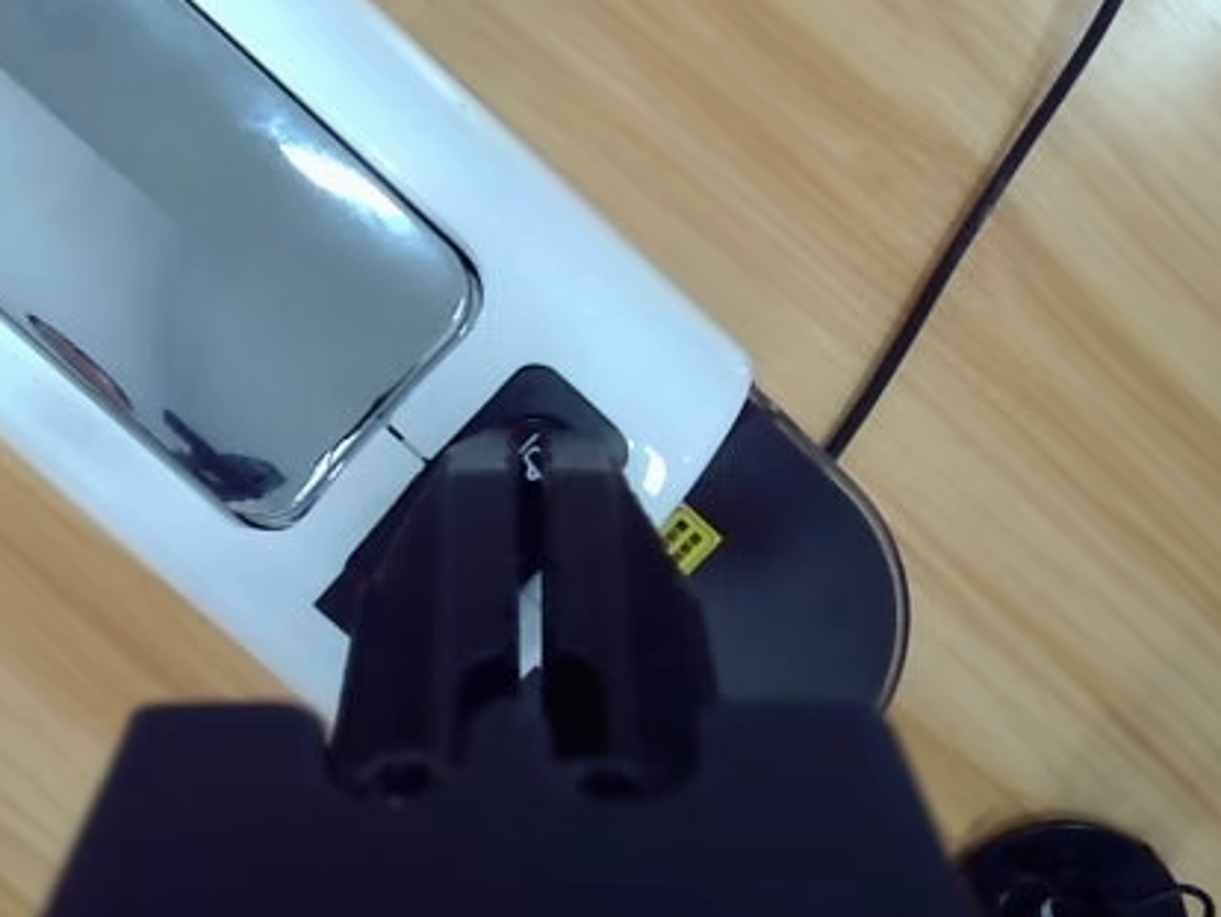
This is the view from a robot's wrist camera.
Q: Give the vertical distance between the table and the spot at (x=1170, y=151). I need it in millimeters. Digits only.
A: 0
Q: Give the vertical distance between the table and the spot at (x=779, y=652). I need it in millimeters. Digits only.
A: 165
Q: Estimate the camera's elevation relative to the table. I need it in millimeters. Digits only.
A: 339
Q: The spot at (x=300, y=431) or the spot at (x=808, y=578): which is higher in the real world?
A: spot at (x=300, y=431)
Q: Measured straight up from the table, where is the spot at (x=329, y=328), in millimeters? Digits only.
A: 216
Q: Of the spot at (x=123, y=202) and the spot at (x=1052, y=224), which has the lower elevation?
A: spot at (x=1052, y=224)
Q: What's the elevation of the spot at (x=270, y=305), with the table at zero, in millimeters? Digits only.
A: 216
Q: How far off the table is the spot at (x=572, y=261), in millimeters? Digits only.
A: 207
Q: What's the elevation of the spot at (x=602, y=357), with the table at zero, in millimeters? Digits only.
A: 212
